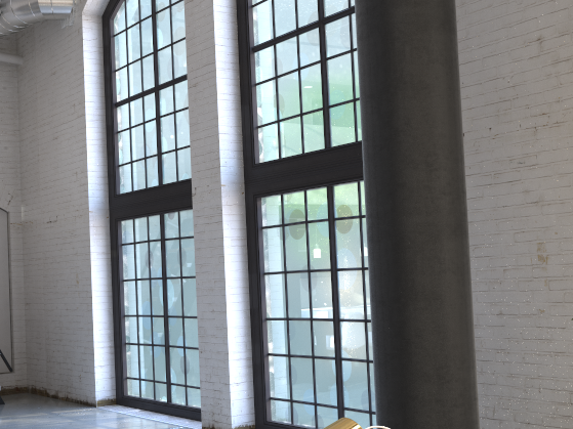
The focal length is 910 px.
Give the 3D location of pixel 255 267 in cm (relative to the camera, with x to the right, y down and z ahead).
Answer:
(-29, 50, 852)

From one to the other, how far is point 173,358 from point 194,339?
52 centimetres

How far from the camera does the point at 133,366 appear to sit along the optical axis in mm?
10738

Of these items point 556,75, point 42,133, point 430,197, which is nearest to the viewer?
point 430,197

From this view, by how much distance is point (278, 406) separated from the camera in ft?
27.3

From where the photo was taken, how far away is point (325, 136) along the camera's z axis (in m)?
7.71

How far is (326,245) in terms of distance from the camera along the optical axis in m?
7.75

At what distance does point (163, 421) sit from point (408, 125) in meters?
5.99

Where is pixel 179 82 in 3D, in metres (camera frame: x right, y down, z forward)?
(-1.14, -1.42, 9.82)

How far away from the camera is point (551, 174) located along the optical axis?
5428 mm

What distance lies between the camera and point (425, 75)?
4507 millimetres

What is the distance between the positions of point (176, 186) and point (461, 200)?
18.3 ft

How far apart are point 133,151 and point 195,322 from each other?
2354mm

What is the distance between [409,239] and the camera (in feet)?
14.6

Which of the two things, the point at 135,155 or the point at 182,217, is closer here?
the point at 182,217

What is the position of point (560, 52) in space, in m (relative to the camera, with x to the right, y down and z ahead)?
(1.64, -0.97, 5.38)

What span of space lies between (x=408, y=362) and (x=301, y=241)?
3662 millimetres

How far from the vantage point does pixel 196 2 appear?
8895 mm

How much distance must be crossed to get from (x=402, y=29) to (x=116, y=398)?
7.64 metres

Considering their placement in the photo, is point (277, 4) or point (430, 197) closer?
point (430, 197)

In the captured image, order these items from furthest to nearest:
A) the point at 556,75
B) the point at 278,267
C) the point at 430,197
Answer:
the point at 278,267 → the point at 556,75 → the point at 430,197

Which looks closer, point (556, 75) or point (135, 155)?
point (556, 75)

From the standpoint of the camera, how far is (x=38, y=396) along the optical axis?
1214 cm
